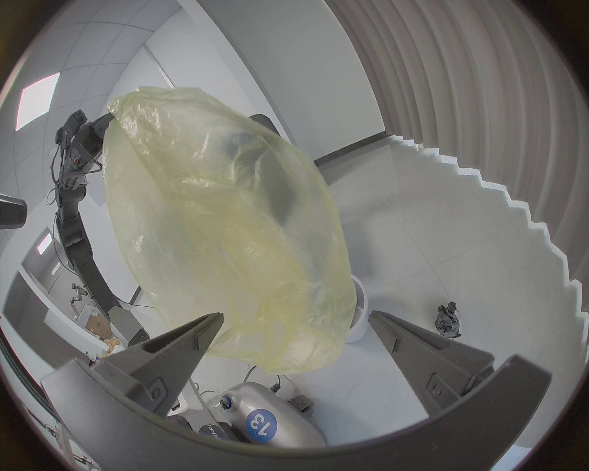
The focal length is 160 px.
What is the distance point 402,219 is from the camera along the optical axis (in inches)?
31.64

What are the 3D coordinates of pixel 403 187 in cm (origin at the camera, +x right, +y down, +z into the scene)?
(77.6, -34.7, 96.4)

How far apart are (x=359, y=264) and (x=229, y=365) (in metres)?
0.87

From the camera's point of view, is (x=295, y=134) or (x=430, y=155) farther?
(x=295, y=134)

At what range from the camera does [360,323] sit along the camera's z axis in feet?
1.24

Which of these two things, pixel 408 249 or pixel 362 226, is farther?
pixel 362 226

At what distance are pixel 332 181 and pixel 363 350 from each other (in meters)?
1.42

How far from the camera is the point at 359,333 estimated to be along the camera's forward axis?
1.533ft

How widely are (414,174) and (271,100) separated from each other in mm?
1671

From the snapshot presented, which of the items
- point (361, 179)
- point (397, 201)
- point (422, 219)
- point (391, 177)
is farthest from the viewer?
point (361, 179)

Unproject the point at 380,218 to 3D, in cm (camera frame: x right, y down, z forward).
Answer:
(52.5, -10.5, 89.1)

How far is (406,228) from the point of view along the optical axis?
748 mm

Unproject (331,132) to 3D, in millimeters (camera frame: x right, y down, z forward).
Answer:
(452, -1267, 1702)

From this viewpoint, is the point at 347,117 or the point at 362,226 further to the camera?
the point at 347,117

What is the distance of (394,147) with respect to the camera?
55.78 inches

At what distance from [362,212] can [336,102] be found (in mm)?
1460

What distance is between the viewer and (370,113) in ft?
4.96

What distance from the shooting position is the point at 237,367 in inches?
25.40

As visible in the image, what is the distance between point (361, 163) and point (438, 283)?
54.63 inches

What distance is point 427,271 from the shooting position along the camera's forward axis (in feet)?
1.81

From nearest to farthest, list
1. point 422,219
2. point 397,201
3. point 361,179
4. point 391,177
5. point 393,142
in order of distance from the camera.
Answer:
1. point 422,219
2. point 397,201
3. point 391,177
4. point 361,179
5. point 393,142

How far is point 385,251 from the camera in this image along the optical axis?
73.3 cm

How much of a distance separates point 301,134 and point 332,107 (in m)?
0.50
